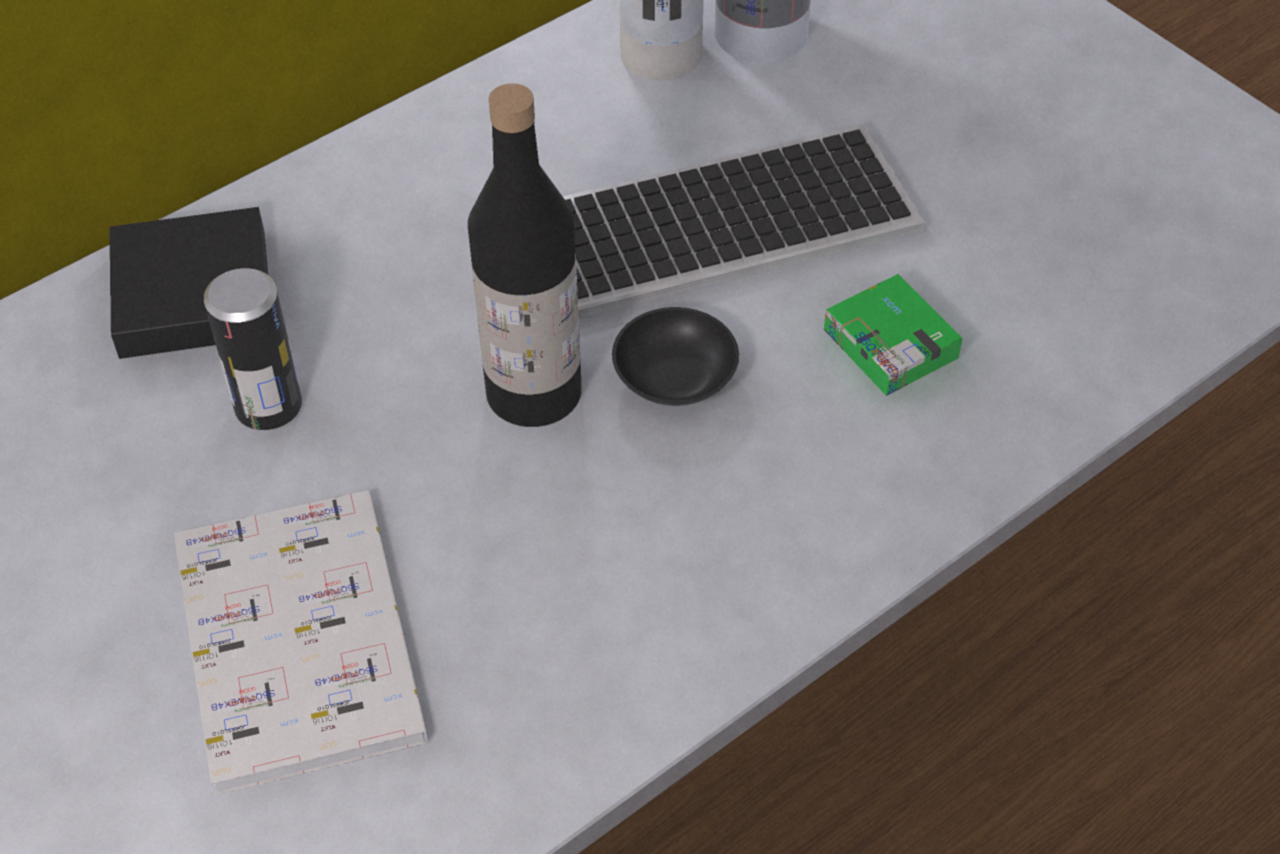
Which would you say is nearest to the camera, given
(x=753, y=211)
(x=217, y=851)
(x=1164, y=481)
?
(x=217, y=851)

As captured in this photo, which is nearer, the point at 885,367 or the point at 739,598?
the point at 739,598

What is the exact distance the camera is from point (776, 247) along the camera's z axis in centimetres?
153.6

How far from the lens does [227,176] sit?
197.5 centimetres

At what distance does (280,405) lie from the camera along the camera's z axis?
1417mm

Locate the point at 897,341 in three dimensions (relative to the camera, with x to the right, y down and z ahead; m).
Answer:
(0.203, -0.067, 1.458)

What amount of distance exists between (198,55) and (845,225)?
2.331 ft

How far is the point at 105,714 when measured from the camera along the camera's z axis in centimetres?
128.0

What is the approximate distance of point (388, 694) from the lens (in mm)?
1270

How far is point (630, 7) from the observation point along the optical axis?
164.4 cm

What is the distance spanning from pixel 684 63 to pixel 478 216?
17.99 inches

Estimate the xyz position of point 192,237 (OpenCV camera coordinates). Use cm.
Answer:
(-36.9, -15.6, 152.7)

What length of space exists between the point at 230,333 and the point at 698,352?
0.370 m

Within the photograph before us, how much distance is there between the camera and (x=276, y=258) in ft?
5.099

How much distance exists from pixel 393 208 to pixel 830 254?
0.376 meters

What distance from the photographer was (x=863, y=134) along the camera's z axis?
1.626 m

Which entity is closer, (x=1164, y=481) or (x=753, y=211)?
(x=753, y=211)

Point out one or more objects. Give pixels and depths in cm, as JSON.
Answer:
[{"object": "bowl", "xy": [675, 355], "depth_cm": 147.9}, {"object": "book", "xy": [296, 642], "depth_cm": 129.6}]
